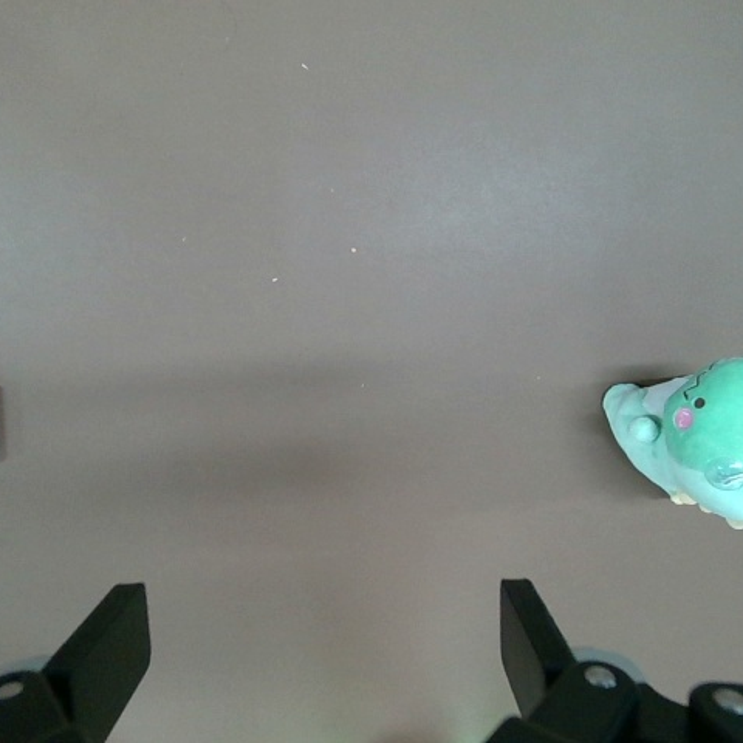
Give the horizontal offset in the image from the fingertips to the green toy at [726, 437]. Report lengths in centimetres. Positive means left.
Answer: -27.7
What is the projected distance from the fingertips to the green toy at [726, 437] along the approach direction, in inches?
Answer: 10.5
